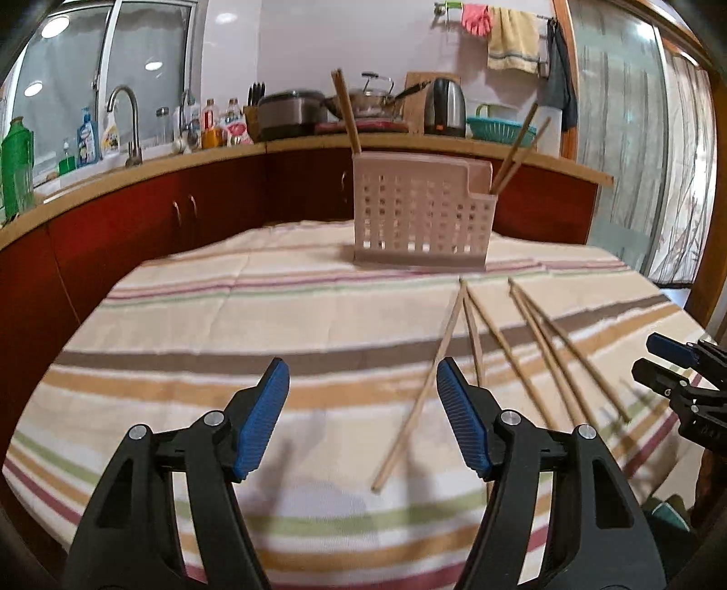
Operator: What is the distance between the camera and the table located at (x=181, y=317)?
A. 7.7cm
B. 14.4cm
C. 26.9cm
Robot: C.
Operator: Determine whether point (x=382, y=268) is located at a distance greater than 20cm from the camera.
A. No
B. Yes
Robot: B.
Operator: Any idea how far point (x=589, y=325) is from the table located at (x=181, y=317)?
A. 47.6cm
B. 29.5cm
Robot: A.
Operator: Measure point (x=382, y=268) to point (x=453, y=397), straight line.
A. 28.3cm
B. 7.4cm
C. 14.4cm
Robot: A.
